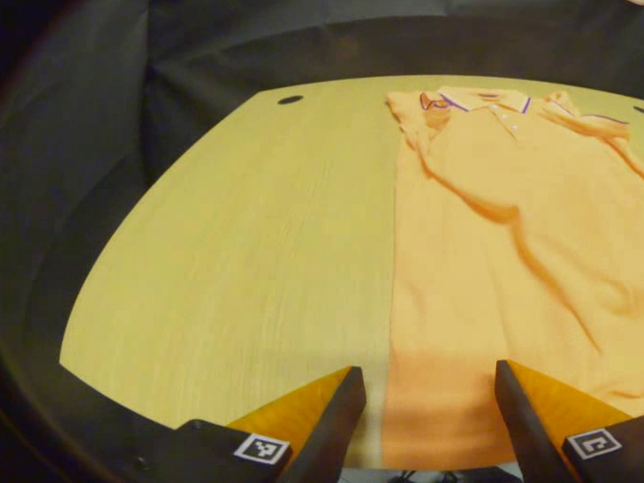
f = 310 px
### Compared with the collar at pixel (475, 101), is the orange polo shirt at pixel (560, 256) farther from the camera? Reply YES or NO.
NO.

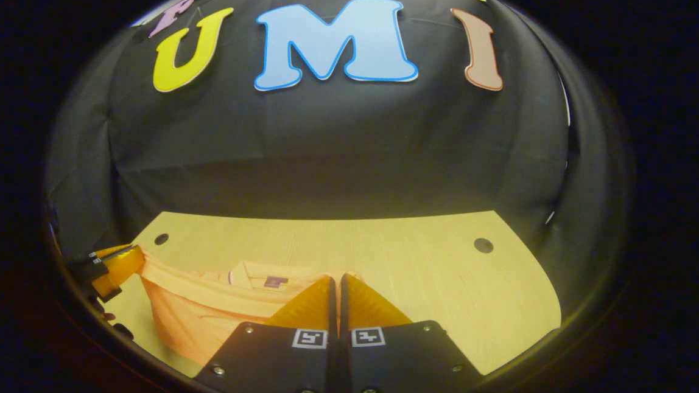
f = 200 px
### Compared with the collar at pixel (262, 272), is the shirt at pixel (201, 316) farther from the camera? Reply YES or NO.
NO.

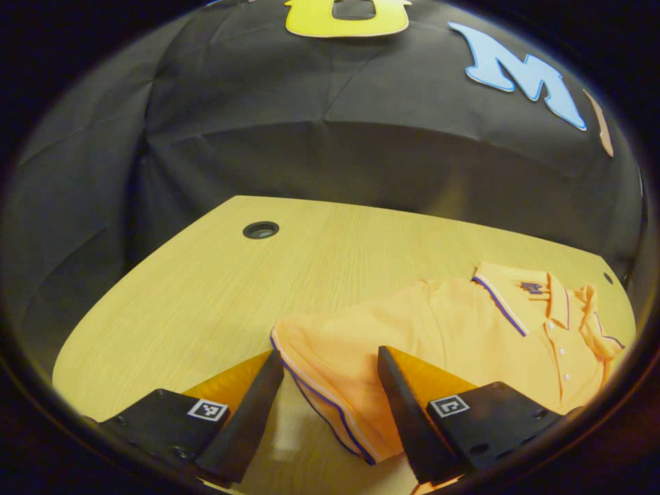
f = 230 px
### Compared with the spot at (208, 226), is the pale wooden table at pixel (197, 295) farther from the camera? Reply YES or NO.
NO.

